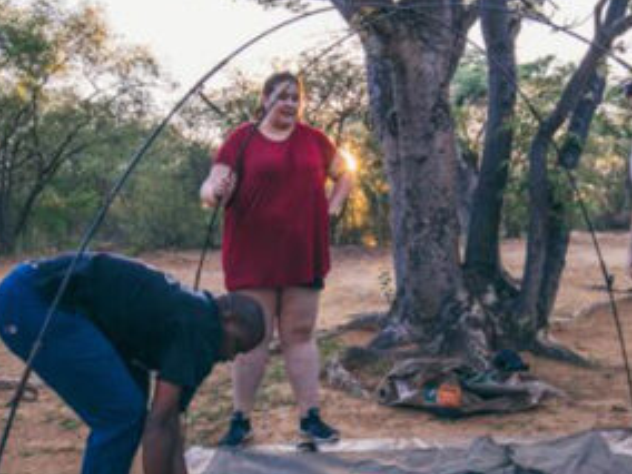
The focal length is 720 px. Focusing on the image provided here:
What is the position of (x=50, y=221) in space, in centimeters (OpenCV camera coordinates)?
(-809, -54, 2267)

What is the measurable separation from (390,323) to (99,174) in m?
18.5

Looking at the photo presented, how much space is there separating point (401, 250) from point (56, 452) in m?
2.81

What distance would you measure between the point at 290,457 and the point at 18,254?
18052mm

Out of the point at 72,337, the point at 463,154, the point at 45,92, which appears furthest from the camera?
the point at 45,92

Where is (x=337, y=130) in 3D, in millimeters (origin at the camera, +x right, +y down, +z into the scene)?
(565, -2594, 17109)

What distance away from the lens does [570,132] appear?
5.83 metres

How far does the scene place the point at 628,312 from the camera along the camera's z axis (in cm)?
853

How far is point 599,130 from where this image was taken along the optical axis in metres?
6.70

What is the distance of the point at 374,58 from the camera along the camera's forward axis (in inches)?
223

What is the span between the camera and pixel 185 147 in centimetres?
2317

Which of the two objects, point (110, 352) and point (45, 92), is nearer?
point (110, 352)

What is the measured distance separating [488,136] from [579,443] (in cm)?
298

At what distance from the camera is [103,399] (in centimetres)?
241

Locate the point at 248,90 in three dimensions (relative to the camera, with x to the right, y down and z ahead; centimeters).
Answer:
(-168, -382, 1849)

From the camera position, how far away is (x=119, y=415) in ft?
7.95

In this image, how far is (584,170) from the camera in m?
11.1

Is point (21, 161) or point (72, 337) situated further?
point (21, 161)

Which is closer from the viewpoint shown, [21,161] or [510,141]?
[510,141]

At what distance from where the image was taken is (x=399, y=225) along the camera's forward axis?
554 cm

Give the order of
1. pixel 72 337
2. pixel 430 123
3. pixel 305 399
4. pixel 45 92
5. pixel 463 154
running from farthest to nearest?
pixel 45 92, pixel 463 154, pixel 430 123, pixel 305 399, pixel 72 337

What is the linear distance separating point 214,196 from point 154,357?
942 mm

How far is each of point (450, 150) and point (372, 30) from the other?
1.06 m
